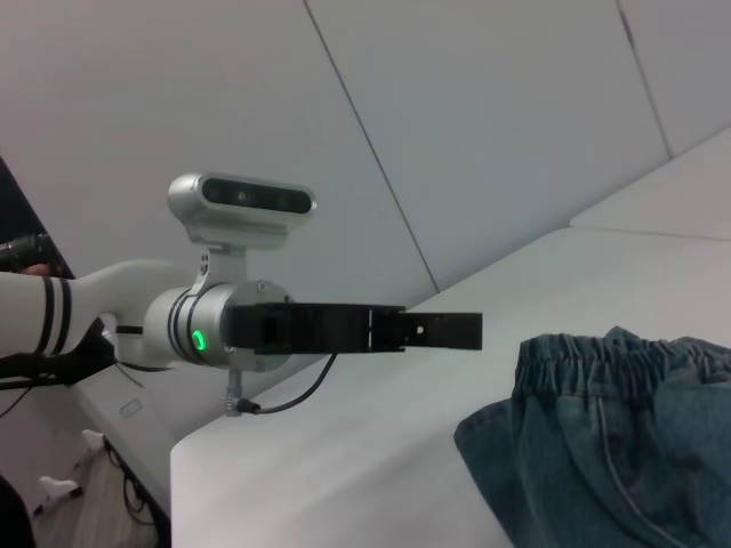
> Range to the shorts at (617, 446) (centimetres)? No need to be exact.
Somewhere near 40 centimetres.
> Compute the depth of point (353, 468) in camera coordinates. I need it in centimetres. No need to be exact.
I'd estimate 60 centimetres.
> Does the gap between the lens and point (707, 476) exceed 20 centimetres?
Yes.
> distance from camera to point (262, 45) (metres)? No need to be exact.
That's 0.83 metres.
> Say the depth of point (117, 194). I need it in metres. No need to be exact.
I'd say 0.82 metres.
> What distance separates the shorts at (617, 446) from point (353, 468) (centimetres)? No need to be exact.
It comes to 27 centimetres.
